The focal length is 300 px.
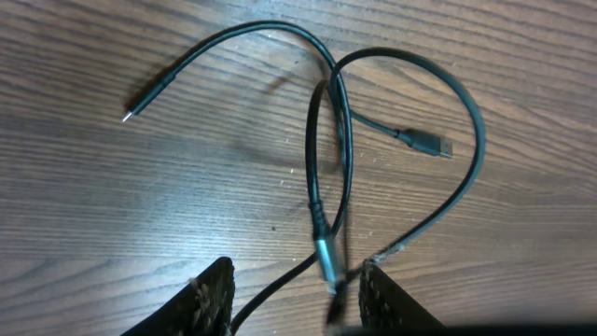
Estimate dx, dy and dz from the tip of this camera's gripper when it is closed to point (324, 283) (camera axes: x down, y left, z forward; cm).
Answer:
(6.8, -2.3, 17.3)

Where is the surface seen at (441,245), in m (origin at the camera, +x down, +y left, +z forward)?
(0.076, -0.139, 0.296)

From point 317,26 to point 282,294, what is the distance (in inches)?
8.25

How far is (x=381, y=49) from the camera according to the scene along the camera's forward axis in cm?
19.4

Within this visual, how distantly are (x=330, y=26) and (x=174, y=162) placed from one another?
0.125 metres

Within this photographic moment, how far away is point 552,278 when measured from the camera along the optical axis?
39.2 centimetres

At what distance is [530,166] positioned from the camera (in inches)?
11.28

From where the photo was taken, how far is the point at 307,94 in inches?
7.59

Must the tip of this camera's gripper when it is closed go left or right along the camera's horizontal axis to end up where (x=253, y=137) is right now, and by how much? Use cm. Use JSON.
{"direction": "left", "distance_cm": 2.8}

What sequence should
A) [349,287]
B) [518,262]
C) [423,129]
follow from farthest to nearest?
[518,262] > [349,287] > [423,129]

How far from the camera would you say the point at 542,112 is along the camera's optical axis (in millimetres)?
261

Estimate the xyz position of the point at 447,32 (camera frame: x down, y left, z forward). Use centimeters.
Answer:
(-9.2, -10.0, 20.3)

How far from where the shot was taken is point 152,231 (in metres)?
0.200

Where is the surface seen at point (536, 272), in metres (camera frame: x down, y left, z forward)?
(0.128, -0.295, 0.372)

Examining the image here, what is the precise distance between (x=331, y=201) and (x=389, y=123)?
7.2 centimetres

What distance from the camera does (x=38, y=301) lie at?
0.196m

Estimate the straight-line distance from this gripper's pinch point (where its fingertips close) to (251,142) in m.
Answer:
0.115

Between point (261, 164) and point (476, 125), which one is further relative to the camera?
point (476, 125)

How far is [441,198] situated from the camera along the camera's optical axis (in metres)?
0.268

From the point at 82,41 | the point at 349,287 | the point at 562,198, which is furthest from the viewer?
the point at 562,198

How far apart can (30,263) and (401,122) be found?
261mm

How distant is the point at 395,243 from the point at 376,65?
0.159 metres

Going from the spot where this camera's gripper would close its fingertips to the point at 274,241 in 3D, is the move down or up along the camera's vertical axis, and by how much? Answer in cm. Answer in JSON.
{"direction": "down", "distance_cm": 2.2}

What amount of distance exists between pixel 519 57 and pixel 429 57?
8.2 centimetres

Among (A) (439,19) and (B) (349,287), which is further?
(B) (349,287)

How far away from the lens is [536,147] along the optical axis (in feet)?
0.910

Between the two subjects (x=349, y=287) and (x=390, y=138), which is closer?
(x=390, y=138)
